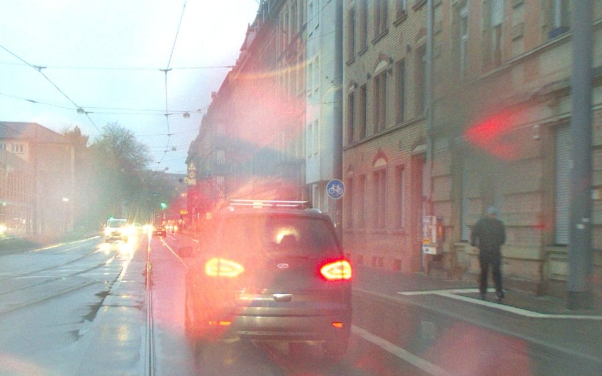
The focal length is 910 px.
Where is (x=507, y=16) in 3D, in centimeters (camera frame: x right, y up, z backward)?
(472, 377, -2166)

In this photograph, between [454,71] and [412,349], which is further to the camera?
[454,71]

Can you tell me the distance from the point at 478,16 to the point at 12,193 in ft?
192

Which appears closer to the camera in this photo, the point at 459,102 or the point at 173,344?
the point at 173,344

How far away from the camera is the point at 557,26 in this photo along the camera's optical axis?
18860mm

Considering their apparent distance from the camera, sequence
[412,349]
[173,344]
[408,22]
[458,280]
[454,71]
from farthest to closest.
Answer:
[408,22]
[454,71]
[458,280]
[412,349]
[173,344]

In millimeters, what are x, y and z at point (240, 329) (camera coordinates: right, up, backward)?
(-632, -1413, -9473)

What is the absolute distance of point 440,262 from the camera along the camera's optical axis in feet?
86.0

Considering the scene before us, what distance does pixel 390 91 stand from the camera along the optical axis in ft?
94.5

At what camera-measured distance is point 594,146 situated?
1665 centimetres

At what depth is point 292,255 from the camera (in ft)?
31.6

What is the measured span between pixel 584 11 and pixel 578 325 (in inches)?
208

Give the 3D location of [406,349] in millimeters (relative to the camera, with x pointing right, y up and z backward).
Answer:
(1326, -1949, -11617)

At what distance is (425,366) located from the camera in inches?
385

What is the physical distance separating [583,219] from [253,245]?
8.18 metres

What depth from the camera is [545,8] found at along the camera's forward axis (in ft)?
63.5

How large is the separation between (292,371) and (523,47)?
507 inches

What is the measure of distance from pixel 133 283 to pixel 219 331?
1.00m

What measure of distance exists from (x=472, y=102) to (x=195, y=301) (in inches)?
621

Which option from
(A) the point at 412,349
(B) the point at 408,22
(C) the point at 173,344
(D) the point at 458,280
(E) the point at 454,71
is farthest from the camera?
(B) the point at 408,22

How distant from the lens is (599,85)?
1712 centimetres

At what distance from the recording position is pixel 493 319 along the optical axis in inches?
582

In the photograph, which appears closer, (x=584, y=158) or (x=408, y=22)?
(x=584, y=158)
